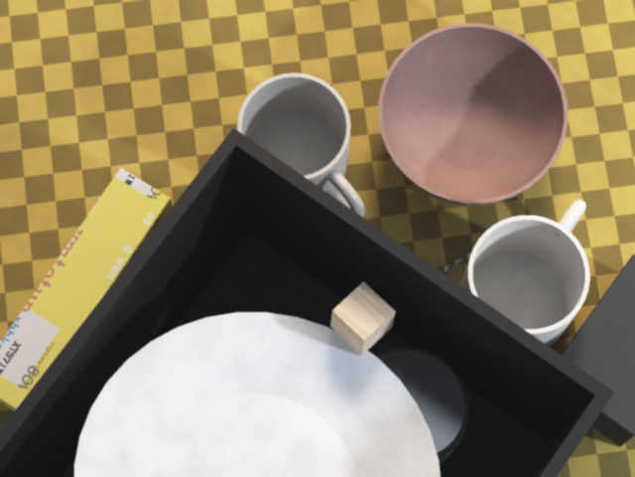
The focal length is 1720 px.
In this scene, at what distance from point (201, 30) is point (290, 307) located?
24.0 cm

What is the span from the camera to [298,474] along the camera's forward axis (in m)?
1.132

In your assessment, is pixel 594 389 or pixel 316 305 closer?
pixel 594 389

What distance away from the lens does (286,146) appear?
4.448 feet

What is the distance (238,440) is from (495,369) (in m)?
0.192

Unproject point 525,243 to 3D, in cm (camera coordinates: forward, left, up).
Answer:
(131.3, -15.9, -0.4)

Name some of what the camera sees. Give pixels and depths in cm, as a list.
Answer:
- mug (304, 130): 135.9 cm
- bowl (472, 113): 136.4 cm

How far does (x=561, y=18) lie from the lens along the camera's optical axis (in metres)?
1.389

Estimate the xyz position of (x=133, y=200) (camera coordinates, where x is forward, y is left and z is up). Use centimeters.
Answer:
(130.8, 14.0, 2.9)

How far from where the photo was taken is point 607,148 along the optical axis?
1.361m

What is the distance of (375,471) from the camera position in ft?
3.725

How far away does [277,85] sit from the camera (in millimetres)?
1304

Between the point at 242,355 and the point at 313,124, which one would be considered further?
the point at 313,124

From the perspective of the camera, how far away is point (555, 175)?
135.5 cm

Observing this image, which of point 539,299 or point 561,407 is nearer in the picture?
point 561,407

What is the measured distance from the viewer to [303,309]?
4.342 ft

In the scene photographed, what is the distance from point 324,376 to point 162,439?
0.385 feet

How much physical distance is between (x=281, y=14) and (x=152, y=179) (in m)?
0.172
